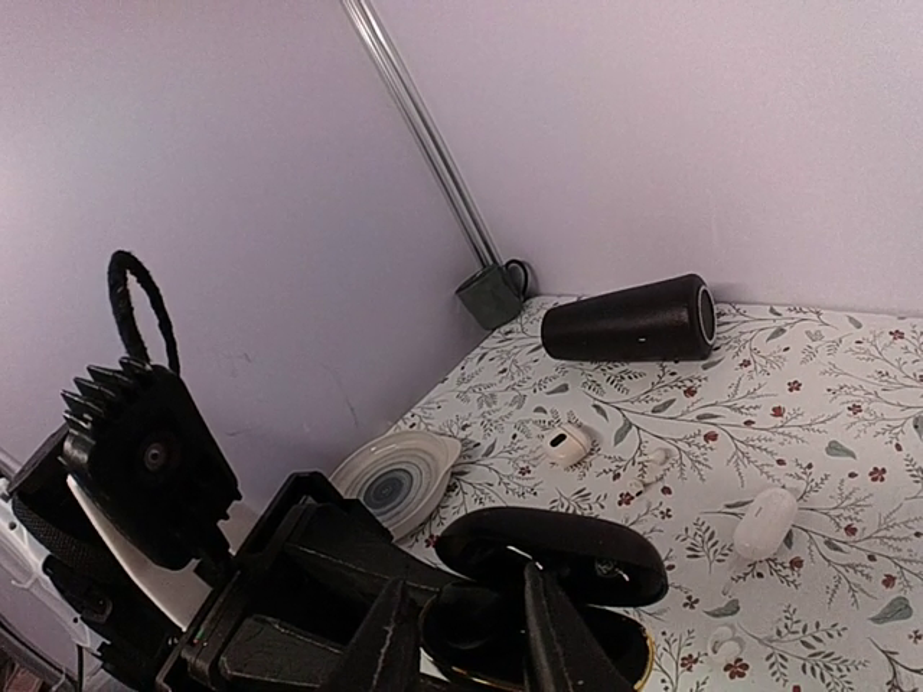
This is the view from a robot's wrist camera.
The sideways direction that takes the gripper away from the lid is left.
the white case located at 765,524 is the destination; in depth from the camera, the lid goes farther
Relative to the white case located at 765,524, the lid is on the left in the image.
